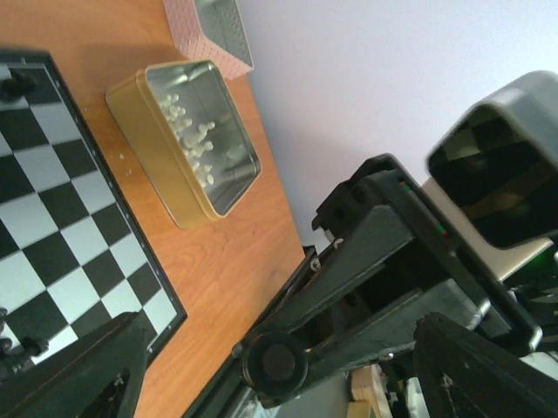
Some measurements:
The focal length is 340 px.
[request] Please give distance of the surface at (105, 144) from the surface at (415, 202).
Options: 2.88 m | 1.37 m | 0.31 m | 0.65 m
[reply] 0.31 m
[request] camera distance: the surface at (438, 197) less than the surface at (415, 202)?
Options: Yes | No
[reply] No
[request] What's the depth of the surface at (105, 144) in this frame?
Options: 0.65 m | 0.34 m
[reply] 0.34 m
